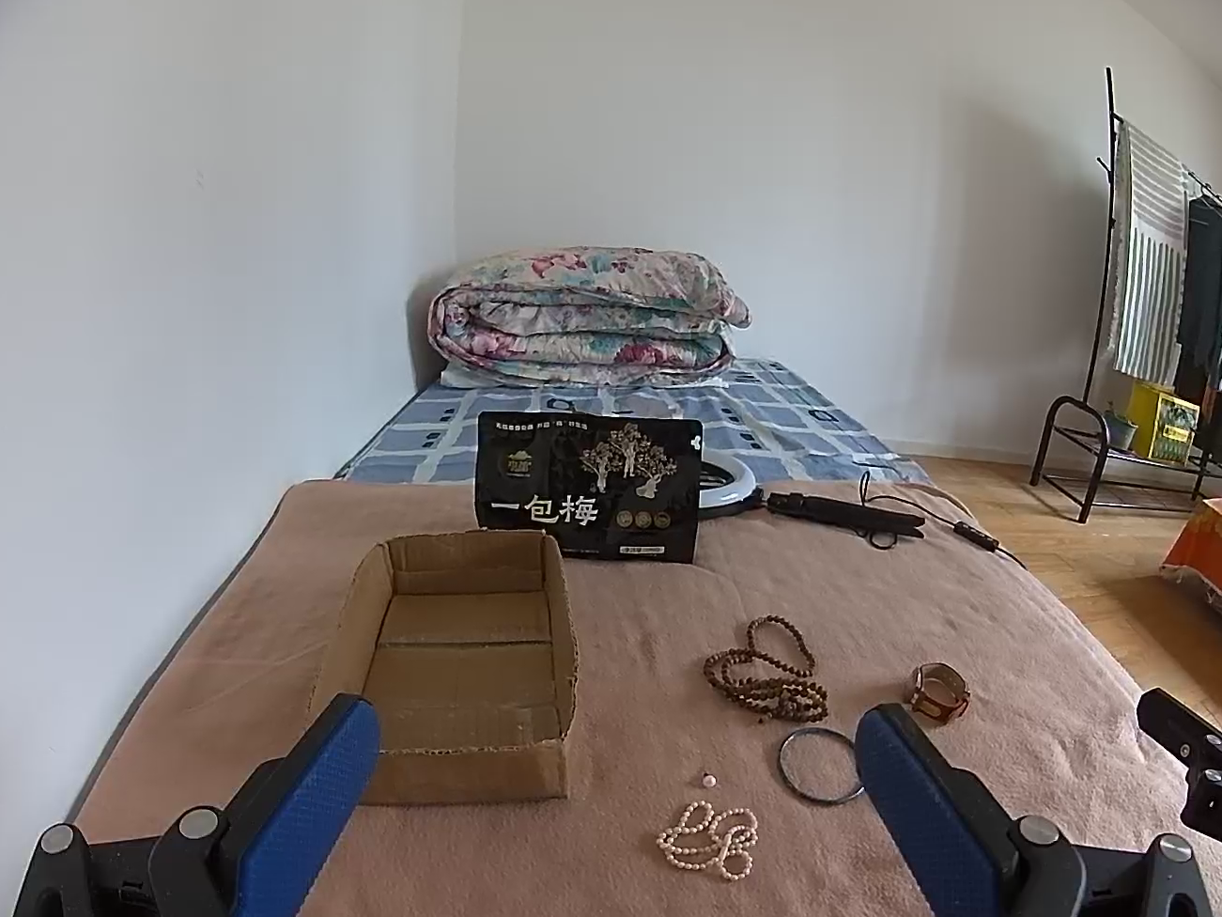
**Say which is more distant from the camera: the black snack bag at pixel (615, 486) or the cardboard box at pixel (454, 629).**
Ranking the black snack bag at pixel (615, 486) and the cardboard box at pixel (454, 629) by depth, the farther comes out as the black snack bag.

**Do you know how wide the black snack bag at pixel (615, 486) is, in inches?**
The real-world width of the black snack bag at pixel (615, 486) is close to 5.8 in.

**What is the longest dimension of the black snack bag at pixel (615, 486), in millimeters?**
The actual length of the black snack bag at pixel (615, 486) is close to 233 mm.

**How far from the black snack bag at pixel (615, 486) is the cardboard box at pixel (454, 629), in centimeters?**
Straight-line distance, the cardboard box at pixel (454, 629) to the black snack bag at pixel (615, 486): 22.2 cm.

